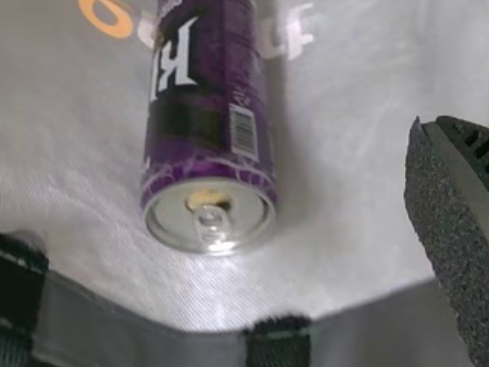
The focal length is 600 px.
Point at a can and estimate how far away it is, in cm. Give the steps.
Pixel: (201, 92)
Endpoints: (148, 107), (265, 107)
Apparent size = 265 − 148 = 117 px
Actual size ≈ 5.4 cm
Depth = focal length × actual size / apparent size = 600 × 5.4 / 117 = 27.7 cm
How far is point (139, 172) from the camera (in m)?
0.28
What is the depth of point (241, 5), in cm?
32.3
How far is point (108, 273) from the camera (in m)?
0.26
